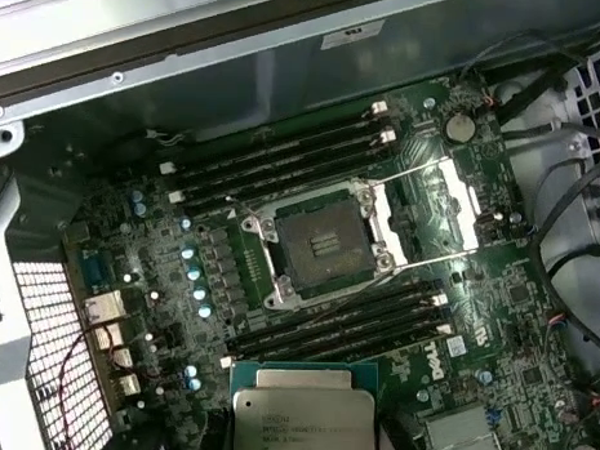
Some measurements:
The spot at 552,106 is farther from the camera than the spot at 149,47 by 188 millimeters.
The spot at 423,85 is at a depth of 371 millimeters.
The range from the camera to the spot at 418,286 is 353 millimeters.
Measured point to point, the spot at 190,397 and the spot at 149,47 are 234 millimeters apart.
